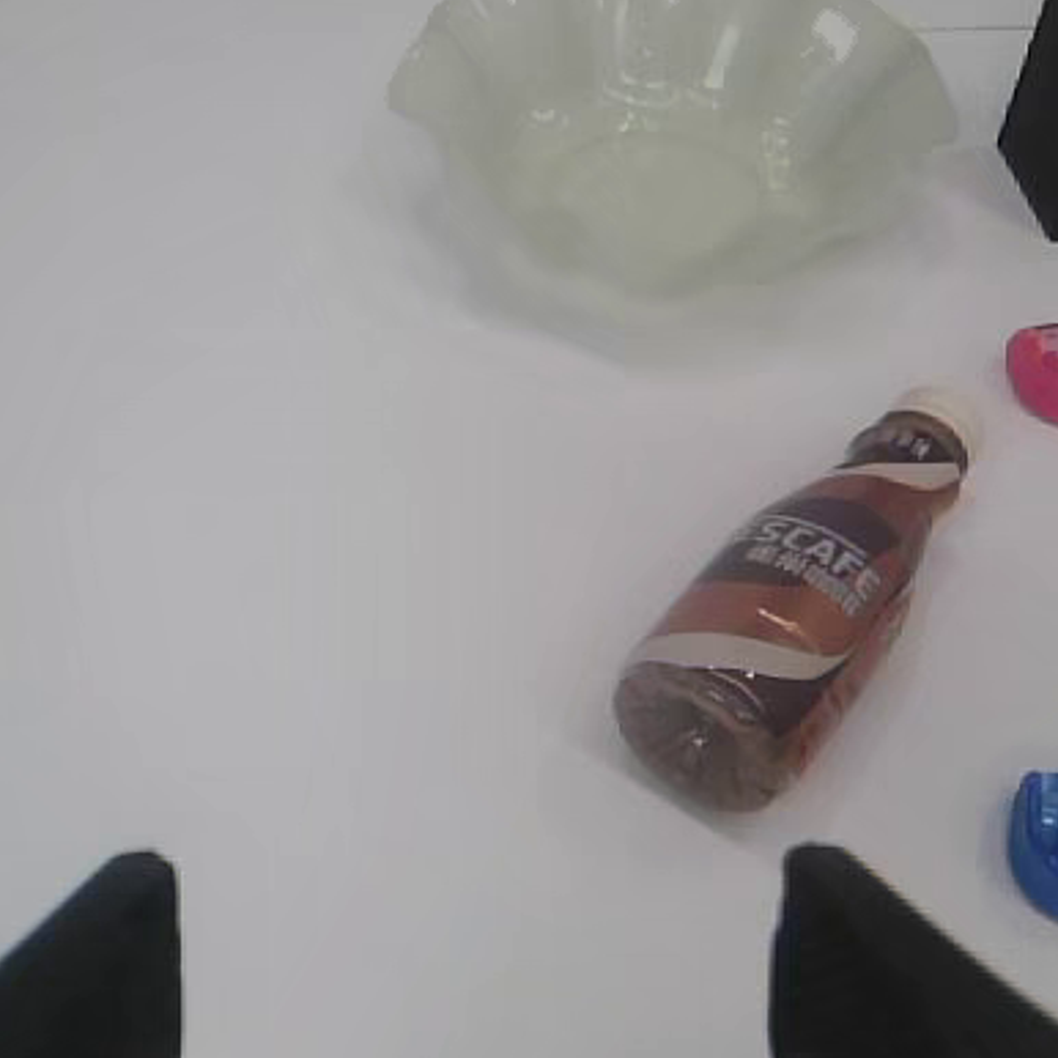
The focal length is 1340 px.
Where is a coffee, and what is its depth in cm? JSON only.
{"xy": [793, 634], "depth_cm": 36.7}
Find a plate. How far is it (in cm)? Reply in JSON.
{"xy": [670, 143], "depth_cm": 60.3}
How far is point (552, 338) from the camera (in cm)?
52.8
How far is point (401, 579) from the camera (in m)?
0.455
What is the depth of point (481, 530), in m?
0.468
